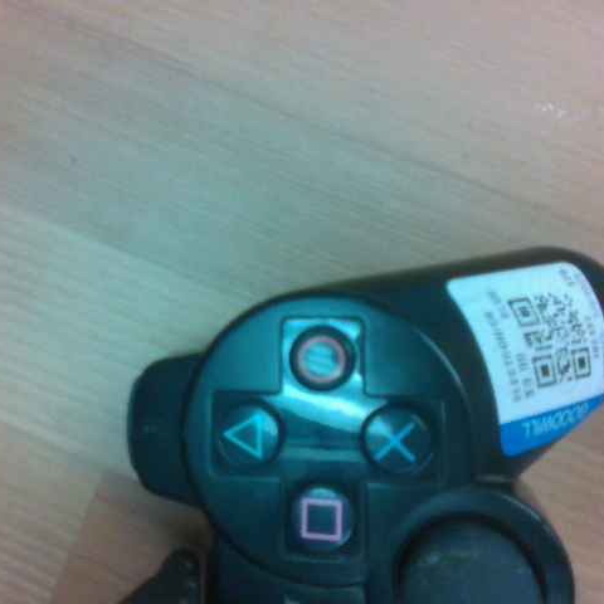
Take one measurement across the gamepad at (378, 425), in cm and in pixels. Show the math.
True span ~ 7.7 cm
Edges: (128, 425), (575, 425)
Span in the image = 575 - 128 = 447 px
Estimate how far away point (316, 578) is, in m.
0.120
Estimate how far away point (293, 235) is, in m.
0.166
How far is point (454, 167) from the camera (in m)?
0.165
